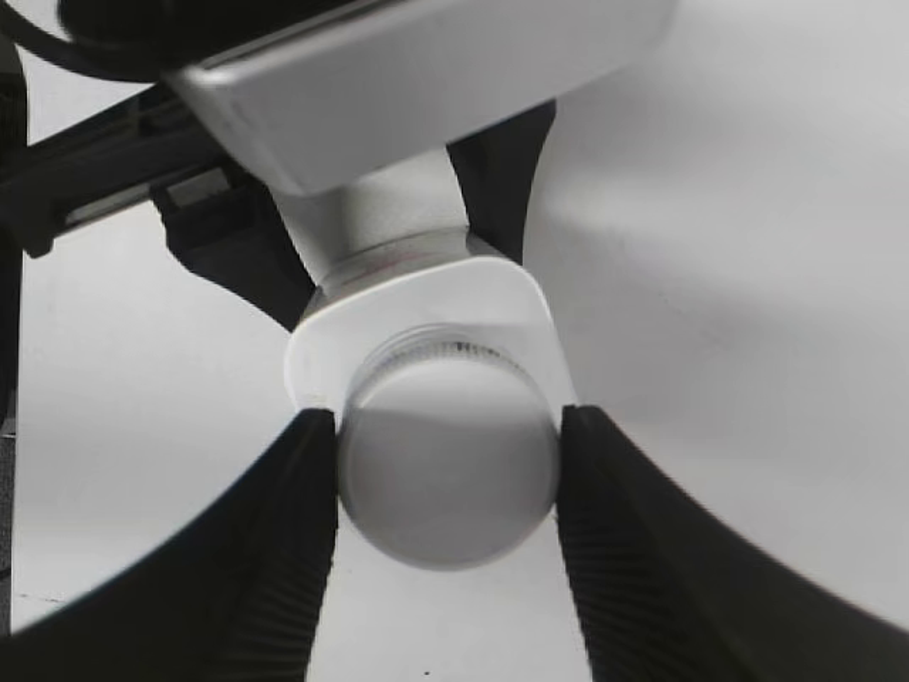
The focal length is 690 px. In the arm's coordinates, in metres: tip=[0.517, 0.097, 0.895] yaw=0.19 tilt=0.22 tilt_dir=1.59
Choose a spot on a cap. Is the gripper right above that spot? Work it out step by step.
Cap: pixel (448, 461)
Spot straight below the gripper: (451, 461)
Gap right in the picture ~ -0.001 m
Gap up in the picture ~ 0.002 m
Picture right, in the arm's axes = (cos(yaw), sin(yaw)) = (cos(0.19), sin(0.19)) = (0.982, 0.189)
Picture up, in the arm's axes = (-sin(yaw), cos(yaw)) = (-0.189, 0.982)
Move = gap right * picture right + gap up * picture up = -0.001 * (0.982, 0.189) + 0.002 * (-0.189, 0.982) = (-0.001, 0.002) m
Goal = tip + move = (0.517, 0.097) + (-0.001, 0.002) = (0.516, 0.099) m
Distance to move = sqrt((-0.001)**2 + 0.002**2) = 0.002 m
Lined up (within 0.02 m)? 0.002 < 0.02, so yes
